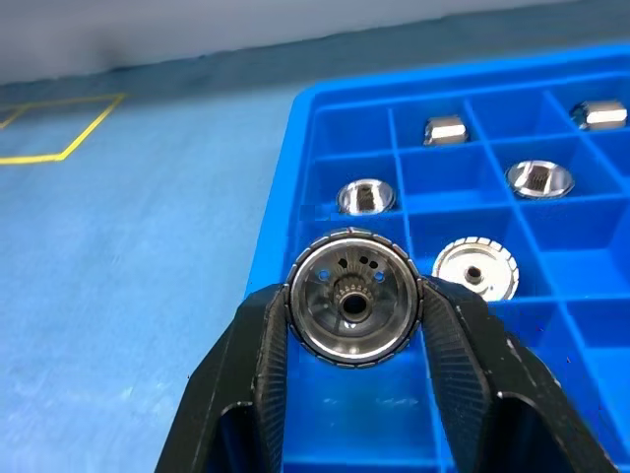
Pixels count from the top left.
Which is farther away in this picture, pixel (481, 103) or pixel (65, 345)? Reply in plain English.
Looks like pixel (481, 103).

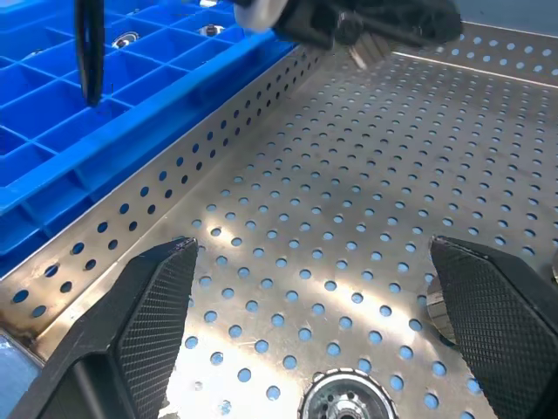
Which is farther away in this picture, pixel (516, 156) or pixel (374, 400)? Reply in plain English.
Looks like pixel (516, 156).

